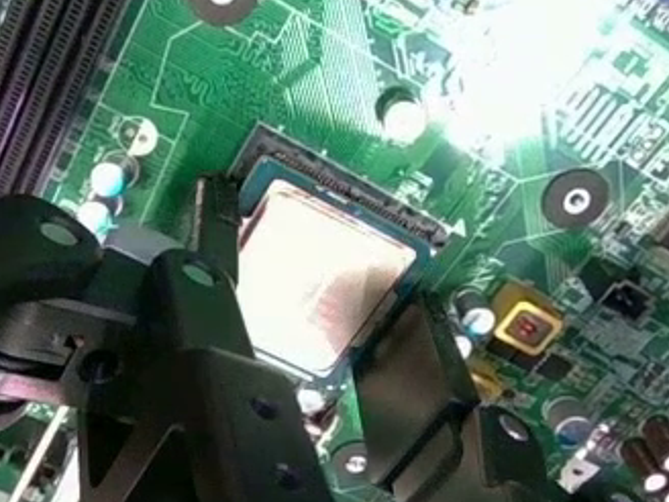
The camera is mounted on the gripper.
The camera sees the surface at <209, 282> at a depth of 114 mm.
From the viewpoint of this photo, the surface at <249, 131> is 147 mm away.
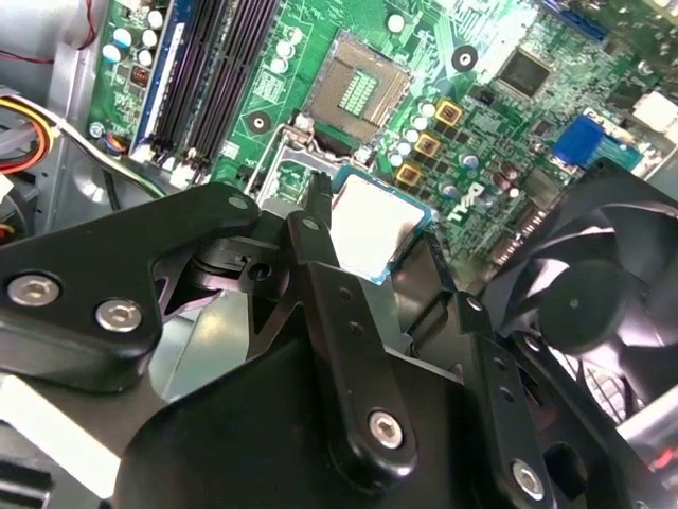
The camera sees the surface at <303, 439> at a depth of 63 mm.
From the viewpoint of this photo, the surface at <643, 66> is 198 mm away.
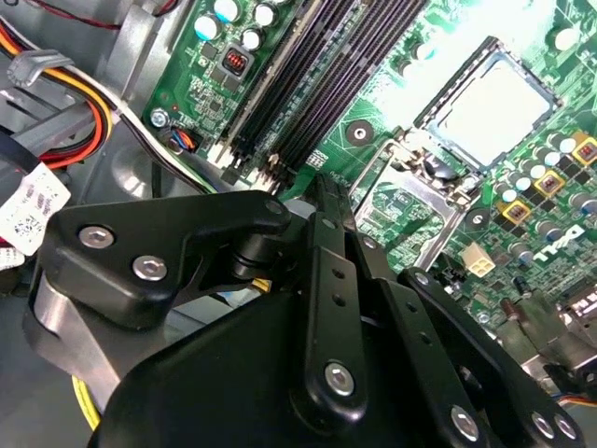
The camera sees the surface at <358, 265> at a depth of 115 mm.
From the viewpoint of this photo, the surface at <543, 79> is 146 mm away.
